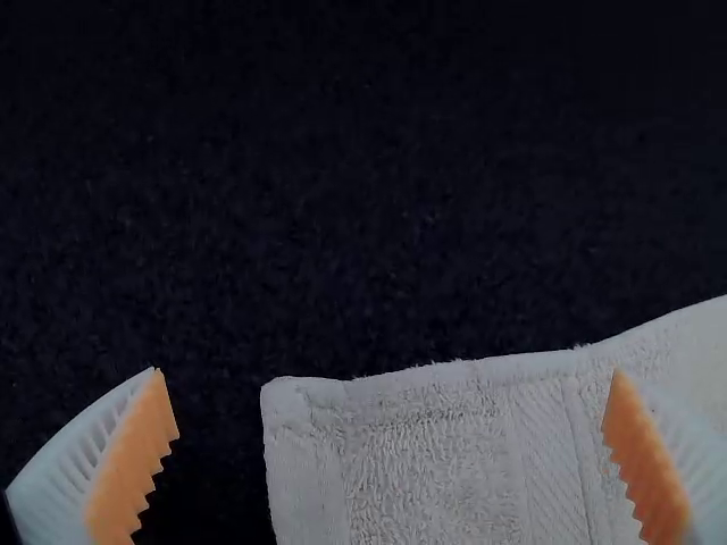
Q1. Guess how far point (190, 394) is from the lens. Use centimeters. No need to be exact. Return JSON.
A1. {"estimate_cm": 14}

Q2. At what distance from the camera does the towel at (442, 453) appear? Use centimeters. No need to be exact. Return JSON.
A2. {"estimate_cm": 16}

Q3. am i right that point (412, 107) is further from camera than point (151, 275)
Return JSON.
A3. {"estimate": true}

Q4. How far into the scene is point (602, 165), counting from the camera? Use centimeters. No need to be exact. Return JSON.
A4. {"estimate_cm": 21}

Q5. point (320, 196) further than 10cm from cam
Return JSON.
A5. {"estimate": true}

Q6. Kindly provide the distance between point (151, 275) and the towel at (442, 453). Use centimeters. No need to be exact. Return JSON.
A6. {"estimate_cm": 9}

